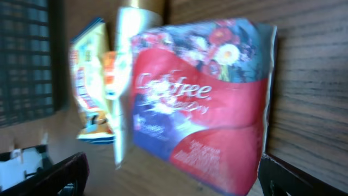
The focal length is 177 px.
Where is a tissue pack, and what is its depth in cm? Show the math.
Position in the image: (201, 102)
Endpoints: (198, 179), (204, 22)
Size in the image = √((204 − 198)² + (179 − 22)²) = 157 px
True size ≈ 11.2 cm
Depth = focal length × true size ÷ size in the image = 177 × 11.2 ÷ 157 = 12.6 cm
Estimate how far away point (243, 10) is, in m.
0.154
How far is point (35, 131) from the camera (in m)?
0.786
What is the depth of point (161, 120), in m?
0.151
